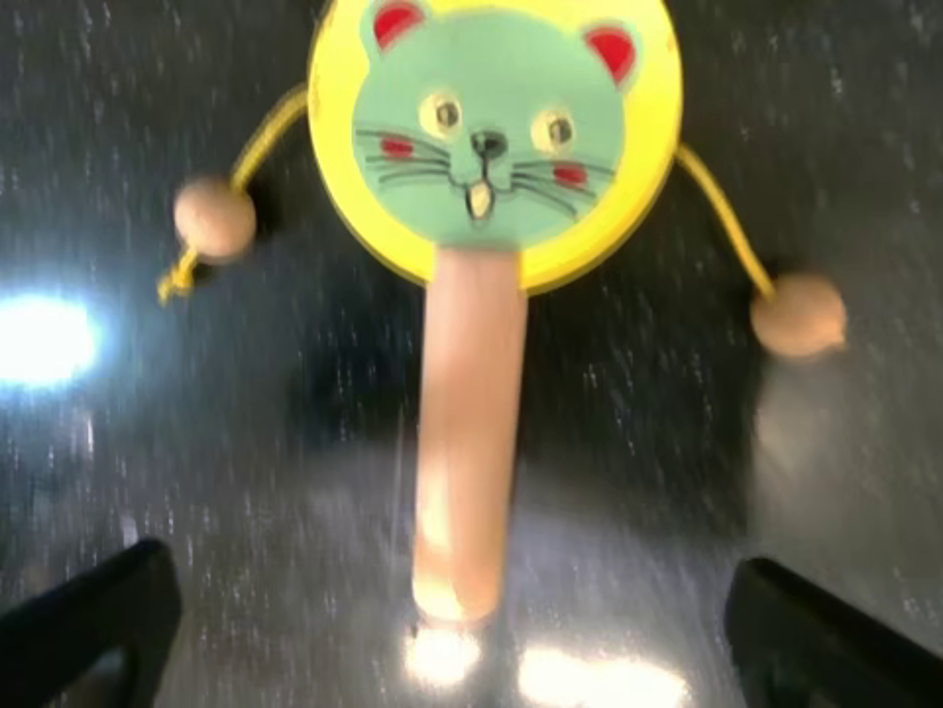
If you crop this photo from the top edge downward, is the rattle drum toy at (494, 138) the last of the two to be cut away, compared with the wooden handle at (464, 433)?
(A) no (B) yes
A

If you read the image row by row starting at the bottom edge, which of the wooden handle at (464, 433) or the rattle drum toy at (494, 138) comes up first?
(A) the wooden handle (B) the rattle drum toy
A

